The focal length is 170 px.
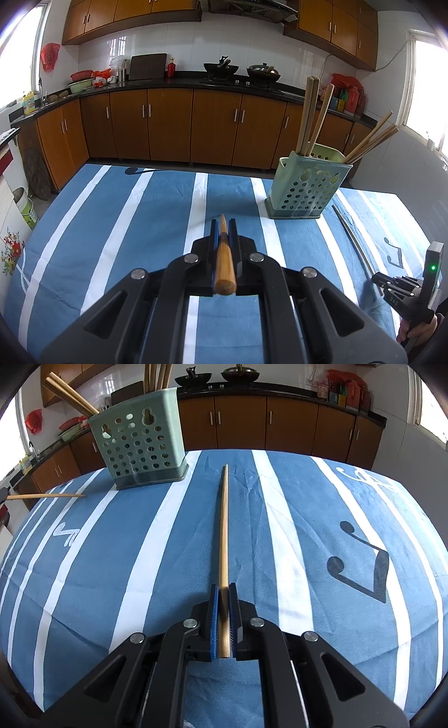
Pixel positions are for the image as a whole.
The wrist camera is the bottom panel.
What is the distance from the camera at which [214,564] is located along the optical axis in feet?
0.49

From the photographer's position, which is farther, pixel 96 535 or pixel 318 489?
pixel 318 489

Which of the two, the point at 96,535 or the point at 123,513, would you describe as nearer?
the point at 96,535

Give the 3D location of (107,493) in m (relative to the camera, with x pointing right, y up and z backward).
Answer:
(-0.209, 0.095, -0.250)

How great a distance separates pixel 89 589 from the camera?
0.442 ft

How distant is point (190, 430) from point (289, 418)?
774 mm

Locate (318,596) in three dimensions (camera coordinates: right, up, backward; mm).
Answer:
(78, -42, -125)

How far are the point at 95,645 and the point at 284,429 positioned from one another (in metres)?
1.49

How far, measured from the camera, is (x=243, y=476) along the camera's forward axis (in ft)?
0.80

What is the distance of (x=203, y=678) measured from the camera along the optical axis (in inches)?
3.63

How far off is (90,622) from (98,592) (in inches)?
1.29

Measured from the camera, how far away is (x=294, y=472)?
255 mm

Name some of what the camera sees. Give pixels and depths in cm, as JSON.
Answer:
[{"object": "blue striped cloth", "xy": [308, 538], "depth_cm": 16.4}, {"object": "chopstick", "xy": [224, 521], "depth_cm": 17.4}]

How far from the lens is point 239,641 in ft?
0.23

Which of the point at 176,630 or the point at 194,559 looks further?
the point at 194,559

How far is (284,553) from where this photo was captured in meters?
0.15

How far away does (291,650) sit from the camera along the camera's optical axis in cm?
6.7

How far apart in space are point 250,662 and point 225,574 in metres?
0.07
